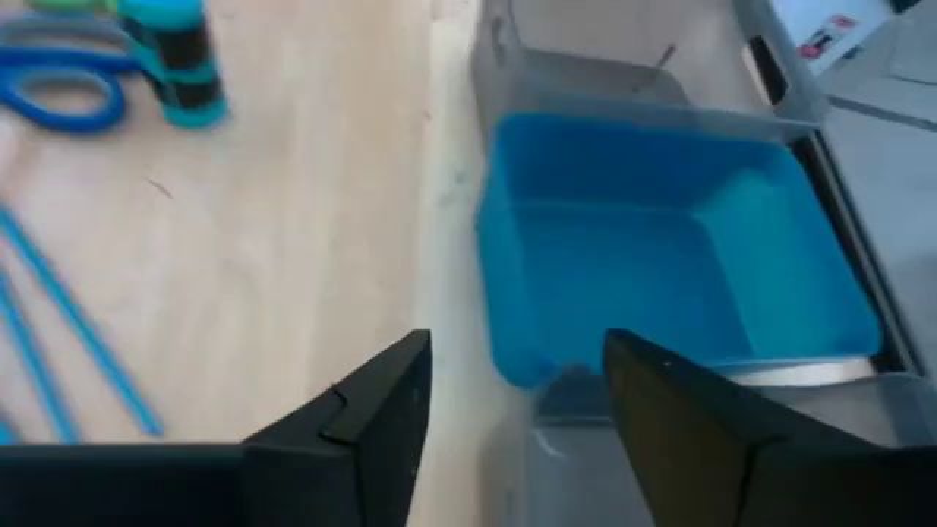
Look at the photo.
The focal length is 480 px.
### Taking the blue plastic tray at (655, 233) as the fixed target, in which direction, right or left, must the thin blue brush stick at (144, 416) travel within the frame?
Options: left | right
right

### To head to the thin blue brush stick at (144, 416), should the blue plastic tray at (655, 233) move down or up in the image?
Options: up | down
down

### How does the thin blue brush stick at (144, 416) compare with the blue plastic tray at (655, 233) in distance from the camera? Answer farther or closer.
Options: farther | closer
closer

